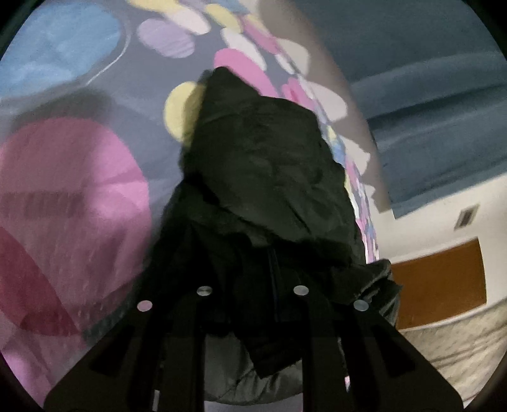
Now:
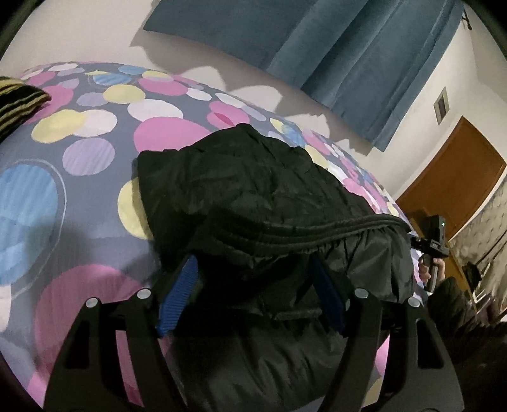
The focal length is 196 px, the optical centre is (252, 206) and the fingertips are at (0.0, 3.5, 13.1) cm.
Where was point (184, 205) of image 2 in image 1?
[242, 135]
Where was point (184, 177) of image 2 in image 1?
[252, 113]
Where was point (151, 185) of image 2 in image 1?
[219, 96]
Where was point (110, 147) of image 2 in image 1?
[190, 45]
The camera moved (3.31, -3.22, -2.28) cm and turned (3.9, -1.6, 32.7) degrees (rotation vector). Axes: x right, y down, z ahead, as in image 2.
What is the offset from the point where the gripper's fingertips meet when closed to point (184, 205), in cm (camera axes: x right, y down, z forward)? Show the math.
In image 1: (242, 135)
Lens distortion: small
With the camera's turn undone = (242, 135) rotated by (-3.9, 1.6, -32.7) degrees = (215, 164)
Disparity in y = 164 - 205 = -41 px
Pixels from centre = 164 - 206 = -42 px
Depth = (focal length × move down - pixels from centre × move ahead) / disparity = (196 × (-3.22) - (-42) × (-2.28)) / (-41) = (-631.12 - 95.76) / (-41) = -726.88 / (-41) = 17.7 cm
Right of the camera ≈ -6.5 cm
Down from the camera ≈ -0.1 cm
Offset = (right, down, depth) - fingertips = (-6.5, -0.1, 17.7) - (0.0, 3.5, 13.1) = (-6.5, -3.6, 4.6) cm
Would closing now pinch that exact spot? no
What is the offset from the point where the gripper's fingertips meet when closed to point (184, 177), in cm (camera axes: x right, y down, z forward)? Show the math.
In image 1: (252, 113)
Lens distortion: too large to triangulate
Estimated depth ≈ 20.5 cm
Right of the camera ≈ -7.5 cm
Down from the camera ≈ -3.2 cm
Offset = (right, down, depth) - fingertips = (-7.5, -3.2, 20.5) - (0.0, 3.5, 13.1) = (-7.5, -6.7, 7.4) cm
Would closing now pinch that exact spot? no
